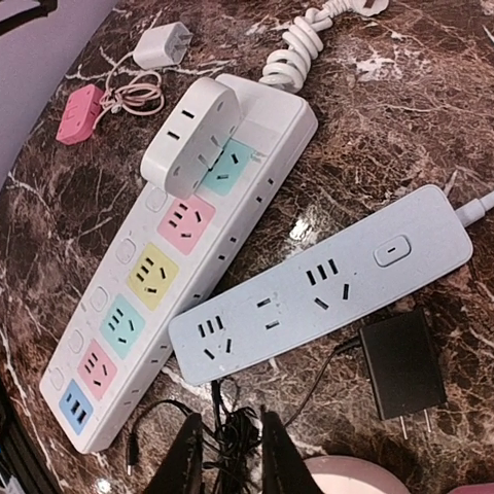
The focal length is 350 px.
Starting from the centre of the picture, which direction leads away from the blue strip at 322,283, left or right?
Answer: left
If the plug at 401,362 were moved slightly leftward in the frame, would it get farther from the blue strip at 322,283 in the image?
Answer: no
